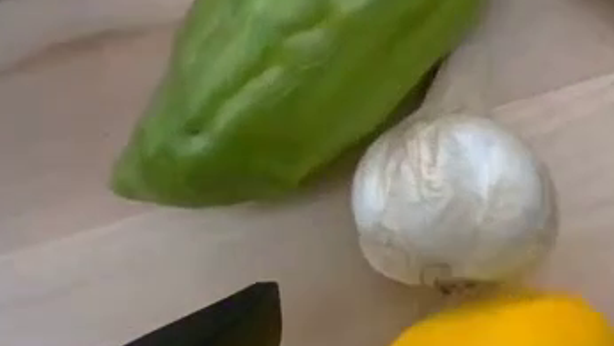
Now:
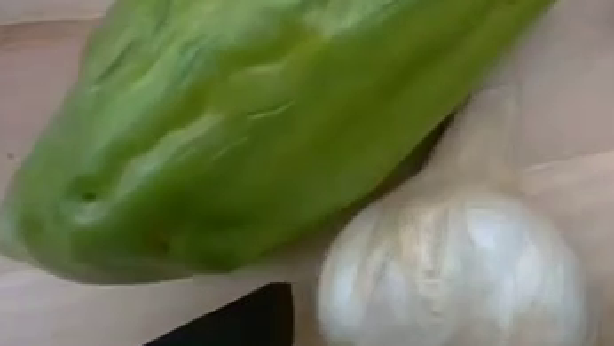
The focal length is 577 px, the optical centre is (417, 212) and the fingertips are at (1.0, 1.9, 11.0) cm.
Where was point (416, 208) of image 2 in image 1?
[416, 127]
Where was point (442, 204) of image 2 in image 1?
[435, 123]
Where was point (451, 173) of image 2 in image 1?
[441, 104]
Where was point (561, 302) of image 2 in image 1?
[523, 179]
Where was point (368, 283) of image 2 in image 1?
[387, 177]
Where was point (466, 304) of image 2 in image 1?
[456, 182]
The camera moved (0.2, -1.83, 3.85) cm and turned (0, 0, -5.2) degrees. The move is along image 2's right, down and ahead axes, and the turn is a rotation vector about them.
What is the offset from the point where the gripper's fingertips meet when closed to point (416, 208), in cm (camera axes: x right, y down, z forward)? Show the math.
Same point in image 1: (416, 127)
Lens distortion: small
With the camera's turn undone = (416, 127) rotated by (0, 0, 5.2) degrees = (424, 127)
Parallax in y = 127 − 208 = -81 px
Pixels from centre = 127 − 212 = -85 px
Depth = (focal length × move down − pixels from centre × move ahead) / parallax = (577 × (-1.83) − (-85) × 3.85) / (-81) = (-1055.91 − (-327.25)) / (-81) = -728.66 / (-81) = 9.0 cm
Right of the camera = (x − centre x) × depth / focal length = (416 − 417) × 9.0 / 577 = 0.0 cm
Down from the camera = (y − centre y) × depth / focal length = (208 − 212) × 9.0 / 577 = -0.1 cm
From the fingertips = (right, down, depth) − fingertips = (0.0, -0.1, 9.0) − (1.0, 1.9, 11.0) = (-1.0, -2.0, -2.0) cm
Between the fingers? no
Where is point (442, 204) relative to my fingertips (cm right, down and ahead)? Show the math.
Same point in image 1: (435, 123)
Lens distortion: small
With the camera's turn undone = (435, 123) rotated by (0, 0, 5.2) degrees = (443, 125)
Parallax in y = 125 − 204 = -79 px
Pixels from centre = 125 − 212 = -87 px
Depth = (focal length × move down − pixels from centre × move ahead) / parallax = (577 × (-1.83) − (-87) × 3.85) / (-79) = (-1055.91 − (-334.95)) / (-79) = -720.96 / (-79) = 9.1 cm
Right of the camera = (x − centre x) × depth / focal length = (442 − 417) × 9.1 / 577 = 0.4 cm
Down from the camera = (y − centre y) × depth / focal length = (204 − 212) × 9.1 / 577 = -0.1 cm
From the fingertips = (right, down, depth) − fingertips = (0.4, -0.1, 9.1) − (1.0, 1.9, 11.0) = (-0.6, -2.0, -1.9) cm
Between the fingers? no
